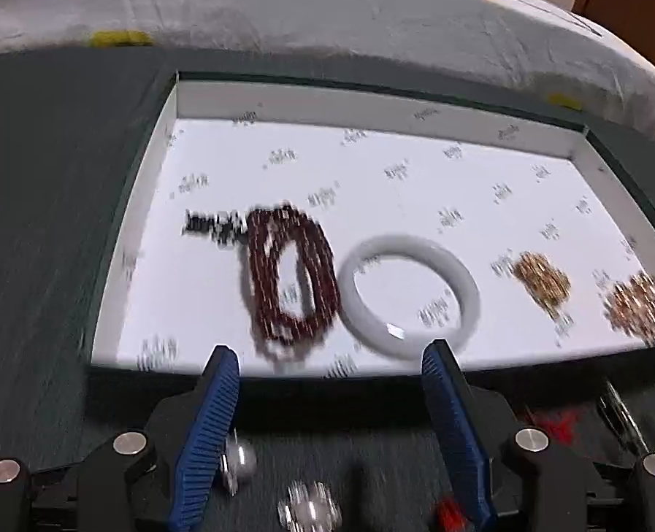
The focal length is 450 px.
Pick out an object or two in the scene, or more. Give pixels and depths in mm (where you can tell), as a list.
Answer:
- dark red bead necklace (288, 278)
- white bangle (410, 296)
- small gold chain (542, 278)
- red tassel (446, 515): 140 mm
- white-lined tray (150, 201): 225 mm

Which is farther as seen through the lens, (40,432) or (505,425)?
(40,432)

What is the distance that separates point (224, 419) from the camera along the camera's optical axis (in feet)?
0.34

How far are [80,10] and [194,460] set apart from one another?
532 mm

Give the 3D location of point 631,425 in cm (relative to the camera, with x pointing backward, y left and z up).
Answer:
(-17.2, -14.8, -8.0)

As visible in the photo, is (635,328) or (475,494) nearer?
(475,494)

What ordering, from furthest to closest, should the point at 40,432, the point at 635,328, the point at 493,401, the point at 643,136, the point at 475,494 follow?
the point at 643,136, the point at 635,328, the point at 40,432, the point at 493,401, the point at 475,494

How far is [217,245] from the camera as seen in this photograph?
0.21 m

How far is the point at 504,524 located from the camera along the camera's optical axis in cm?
6.4

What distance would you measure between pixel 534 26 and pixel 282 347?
1.690ft

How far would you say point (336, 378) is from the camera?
141mm

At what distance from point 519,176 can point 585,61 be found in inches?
13.69

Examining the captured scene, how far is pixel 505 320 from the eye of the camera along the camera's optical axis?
0.21 meters

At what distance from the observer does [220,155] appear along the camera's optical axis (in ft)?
0.86

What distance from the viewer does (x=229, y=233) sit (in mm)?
221

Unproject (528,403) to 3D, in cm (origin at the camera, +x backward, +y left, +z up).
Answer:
(-18.2, -9.0, -6.3)

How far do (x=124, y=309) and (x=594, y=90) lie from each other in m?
0.63

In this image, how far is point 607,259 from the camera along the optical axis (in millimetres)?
262
